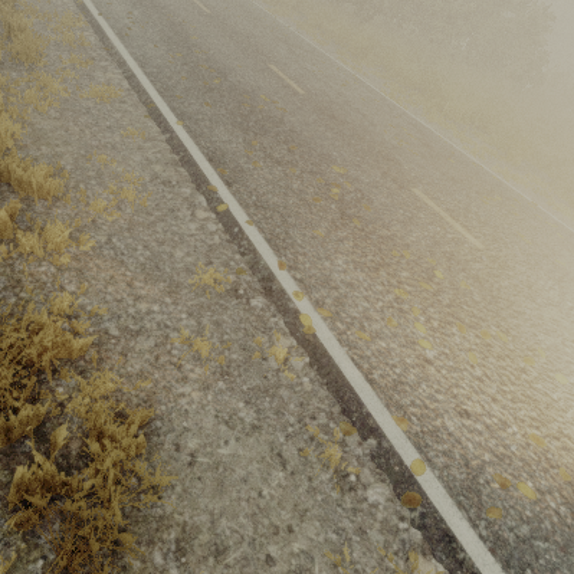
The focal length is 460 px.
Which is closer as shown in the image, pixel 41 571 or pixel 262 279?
pixel 41 571

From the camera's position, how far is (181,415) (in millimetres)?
3655

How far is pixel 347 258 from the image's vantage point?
5.78 meters

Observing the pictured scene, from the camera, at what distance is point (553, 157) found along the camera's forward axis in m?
13.7

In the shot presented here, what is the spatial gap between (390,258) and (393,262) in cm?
8

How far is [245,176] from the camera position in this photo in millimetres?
6341

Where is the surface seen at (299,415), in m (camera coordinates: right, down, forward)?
(0.08, 1.06, 4.12)

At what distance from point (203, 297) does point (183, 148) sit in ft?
9.19

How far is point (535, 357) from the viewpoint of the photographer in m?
5.71

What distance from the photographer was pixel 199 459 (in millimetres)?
3475

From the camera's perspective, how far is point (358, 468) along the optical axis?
3859 mm

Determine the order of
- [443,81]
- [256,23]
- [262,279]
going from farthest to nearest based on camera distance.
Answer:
[443,81]
[256,23]
[262,279]

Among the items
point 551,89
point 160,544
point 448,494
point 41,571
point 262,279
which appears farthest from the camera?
point 551,89

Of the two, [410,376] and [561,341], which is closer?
[410,376]

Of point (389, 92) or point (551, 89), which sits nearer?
point (389, 92)

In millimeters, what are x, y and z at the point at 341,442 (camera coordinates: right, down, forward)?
(420, 1261, 4095)

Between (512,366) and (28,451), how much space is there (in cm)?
477

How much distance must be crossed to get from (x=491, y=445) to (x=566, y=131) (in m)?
15.4

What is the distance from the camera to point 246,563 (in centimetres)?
316

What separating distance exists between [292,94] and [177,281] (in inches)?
250

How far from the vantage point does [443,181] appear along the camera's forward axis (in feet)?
28.9

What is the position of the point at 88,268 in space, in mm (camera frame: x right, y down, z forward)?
(-1938, -186, 4267)

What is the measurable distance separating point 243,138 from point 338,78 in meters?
6.01
